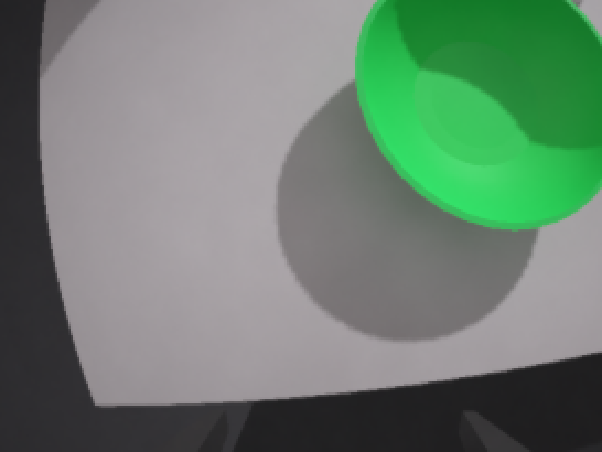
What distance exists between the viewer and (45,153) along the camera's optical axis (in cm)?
20.8

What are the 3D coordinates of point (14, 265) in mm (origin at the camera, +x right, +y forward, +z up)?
(-1077, 1165, -87)

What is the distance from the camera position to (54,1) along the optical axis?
7.97 inches

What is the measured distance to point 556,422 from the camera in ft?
1.221

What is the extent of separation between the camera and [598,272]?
0.174 meters

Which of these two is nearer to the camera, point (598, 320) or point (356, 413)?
point (598, 320)

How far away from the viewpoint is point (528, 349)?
0.181 m

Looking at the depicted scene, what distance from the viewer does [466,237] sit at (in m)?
0.183

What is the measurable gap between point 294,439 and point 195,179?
0.415m

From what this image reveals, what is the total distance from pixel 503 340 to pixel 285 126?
0.163 meters

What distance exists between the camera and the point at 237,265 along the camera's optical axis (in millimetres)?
197

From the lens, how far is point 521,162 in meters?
0.170

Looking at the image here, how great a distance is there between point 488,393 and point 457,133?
0.478 m

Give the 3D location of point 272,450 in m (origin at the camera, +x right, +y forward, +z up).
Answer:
(-0.045, 0.445, -0.294)

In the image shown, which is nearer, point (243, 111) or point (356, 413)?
point (243, 111)

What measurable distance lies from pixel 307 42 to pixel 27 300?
57.26 inches
